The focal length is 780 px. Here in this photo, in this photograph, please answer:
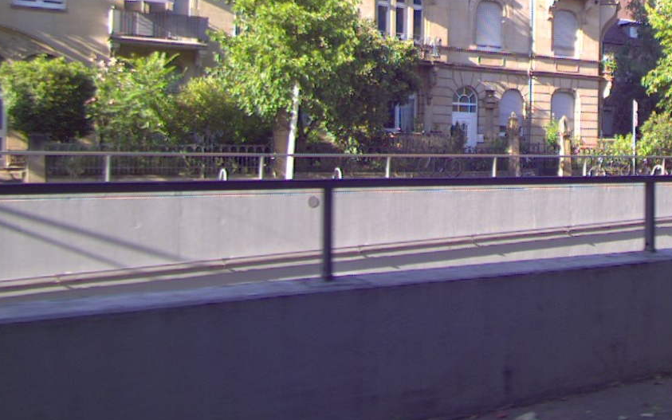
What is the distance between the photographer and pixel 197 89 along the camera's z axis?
24.6 meters

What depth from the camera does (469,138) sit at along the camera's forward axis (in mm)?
34885

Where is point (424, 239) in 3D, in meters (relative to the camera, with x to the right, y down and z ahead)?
(1.43, 0.46, 12.65)

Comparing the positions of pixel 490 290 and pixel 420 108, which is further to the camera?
pixel 420 108

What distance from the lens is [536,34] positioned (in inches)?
1394

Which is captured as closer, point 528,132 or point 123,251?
point 123,251

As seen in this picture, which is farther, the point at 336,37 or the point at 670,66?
the point at 670,66

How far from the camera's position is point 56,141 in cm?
2872

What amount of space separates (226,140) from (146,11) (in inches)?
205

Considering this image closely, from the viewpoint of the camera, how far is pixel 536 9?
35286mm

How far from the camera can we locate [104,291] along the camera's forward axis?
36.2ft

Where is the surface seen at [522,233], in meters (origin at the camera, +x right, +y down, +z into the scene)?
(3.23, 0.41, 13.41)

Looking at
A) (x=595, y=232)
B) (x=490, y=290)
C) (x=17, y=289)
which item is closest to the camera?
(x=17, y=289)

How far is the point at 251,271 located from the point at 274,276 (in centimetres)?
37

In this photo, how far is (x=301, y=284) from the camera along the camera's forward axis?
12.0m

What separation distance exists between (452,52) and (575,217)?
21338 millimetres

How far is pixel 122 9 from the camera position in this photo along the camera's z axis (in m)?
28.3

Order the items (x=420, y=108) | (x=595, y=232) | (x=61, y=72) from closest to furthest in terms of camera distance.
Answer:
(x=595, y=232) → (x=61, y=72) → (x=420, y=108)

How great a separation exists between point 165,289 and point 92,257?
996 mm

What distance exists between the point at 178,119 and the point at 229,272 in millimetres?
13699

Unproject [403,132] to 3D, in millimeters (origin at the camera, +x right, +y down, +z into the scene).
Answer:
(2709, -2932, 31261)

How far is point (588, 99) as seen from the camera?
36.9 m

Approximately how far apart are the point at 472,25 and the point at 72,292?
26.9 m
